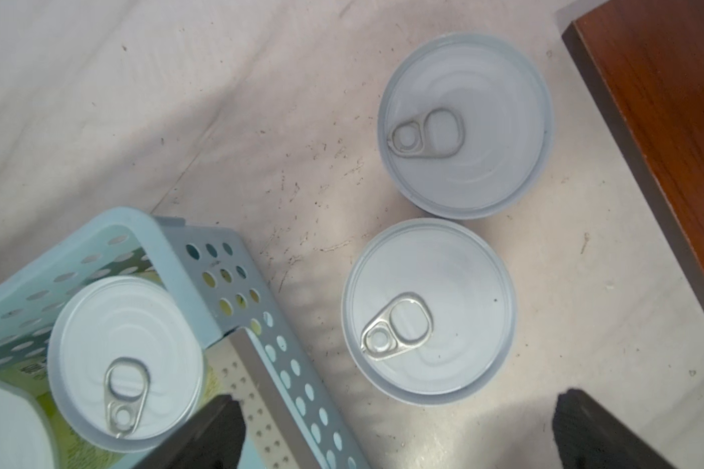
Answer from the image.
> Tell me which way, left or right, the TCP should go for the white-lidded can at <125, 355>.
left
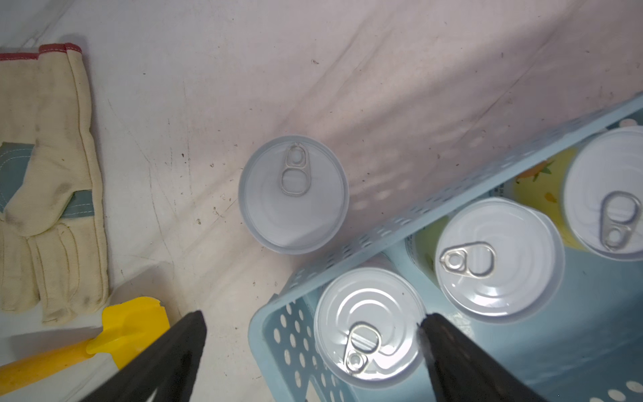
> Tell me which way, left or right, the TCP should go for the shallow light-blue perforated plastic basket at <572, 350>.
right
